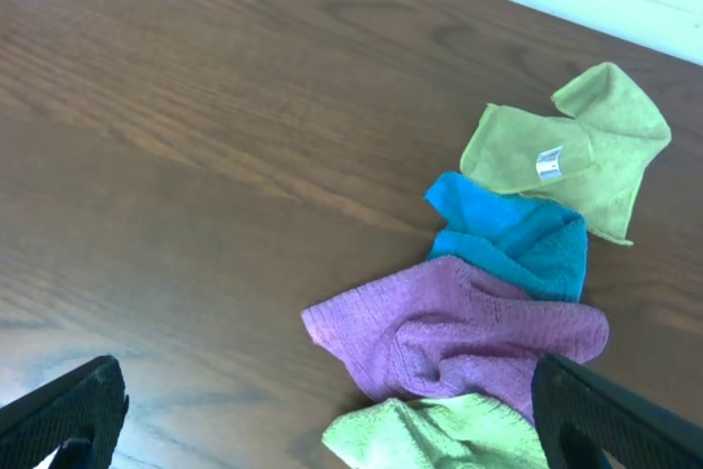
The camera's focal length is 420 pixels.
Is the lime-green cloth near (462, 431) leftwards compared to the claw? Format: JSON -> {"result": false}
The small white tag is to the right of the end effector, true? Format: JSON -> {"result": true}
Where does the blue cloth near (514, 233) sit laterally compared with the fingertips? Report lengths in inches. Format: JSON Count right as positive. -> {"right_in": 7.3}
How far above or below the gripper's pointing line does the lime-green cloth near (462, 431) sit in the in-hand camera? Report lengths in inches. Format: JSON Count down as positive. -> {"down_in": 8.2}
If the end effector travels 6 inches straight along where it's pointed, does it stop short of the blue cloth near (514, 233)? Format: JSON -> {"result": true}
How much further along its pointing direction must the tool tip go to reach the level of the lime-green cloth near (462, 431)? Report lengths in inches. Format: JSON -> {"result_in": 6.4}
